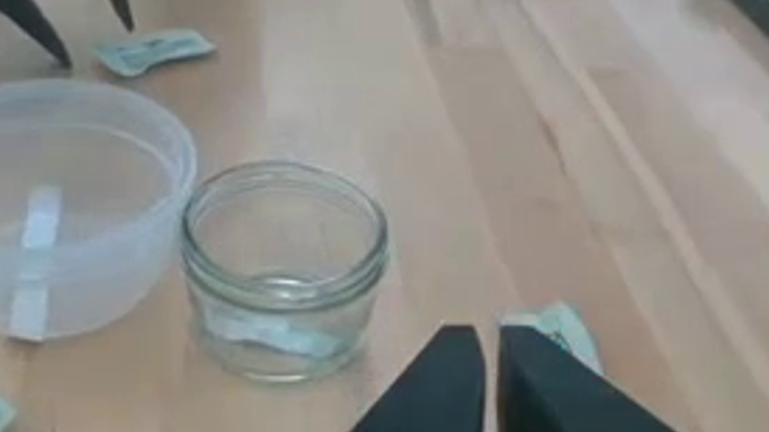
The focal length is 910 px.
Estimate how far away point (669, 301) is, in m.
0.380
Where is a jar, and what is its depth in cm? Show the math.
Pixel: (284, 228)
Endpoints: (284, 164), (284, 380)
Size in the image = 380 − 164 = 216 px
True size ≈ 7.8 cm
Depth = focal length × true size / size in the image = 910 × 7.8 / 216 = 32.9 cm
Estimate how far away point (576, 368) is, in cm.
9.2
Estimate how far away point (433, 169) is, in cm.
43.5
